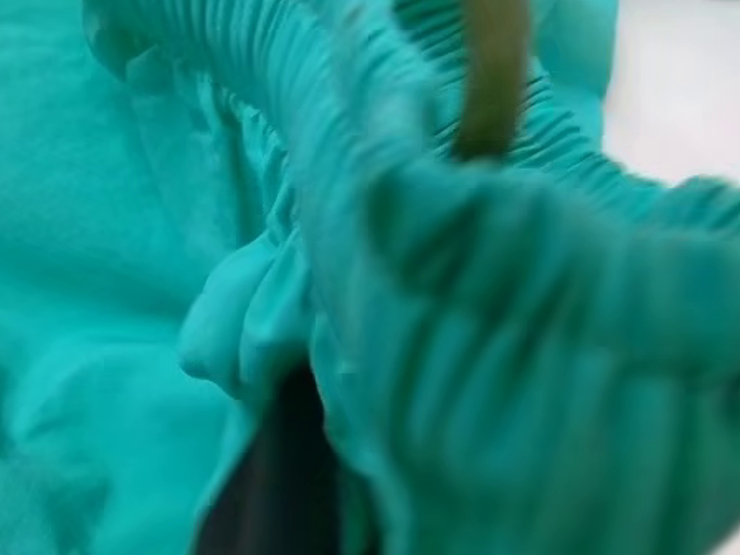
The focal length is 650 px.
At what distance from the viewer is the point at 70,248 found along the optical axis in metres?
0.12

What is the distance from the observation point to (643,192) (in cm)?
7.7

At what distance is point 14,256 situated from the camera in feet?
0.39

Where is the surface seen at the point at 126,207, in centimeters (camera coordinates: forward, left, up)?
(11.9, 4.6, 1.3)

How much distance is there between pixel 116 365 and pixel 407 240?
0.222 feet

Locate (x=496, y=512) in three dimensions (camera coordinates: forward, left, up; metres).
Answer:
(0.061, -0.012, -0.022)

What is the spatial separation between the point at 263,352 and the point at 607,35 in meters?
0.18

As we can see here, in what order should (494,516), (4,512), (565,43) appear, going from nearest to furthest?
(494,516)
(4,512)
(565,43)

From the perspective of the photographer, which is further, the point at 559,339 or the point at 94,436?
the point at 94,436

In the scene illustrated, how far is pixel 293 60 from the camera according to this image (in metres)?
0.07

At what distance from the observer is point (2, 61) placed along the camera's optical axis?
0.13 meters

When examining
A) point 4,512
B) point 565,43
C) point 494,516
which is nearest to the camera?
point 494,516

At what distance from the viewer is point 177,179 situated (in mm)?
119

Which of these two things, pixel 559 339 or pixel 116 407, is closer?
pixel 559 339

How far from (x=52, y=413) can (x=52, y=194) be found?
4.3cm

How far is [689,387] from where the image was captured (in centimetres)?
6.2

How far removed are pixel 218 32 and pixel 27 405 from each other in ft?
0.22

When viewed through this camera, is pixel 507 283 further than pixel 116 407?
No

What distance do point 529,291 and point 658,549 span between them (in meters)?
0.03

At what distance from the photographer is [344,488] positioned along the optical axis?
0.07 metres

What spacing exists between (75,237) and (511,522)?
0.09 m

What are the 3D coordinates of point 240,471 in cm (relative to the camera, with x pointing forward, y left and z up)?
(6.4, 1.3, -2.0)

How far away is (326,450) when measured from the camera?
6.6 centimetres
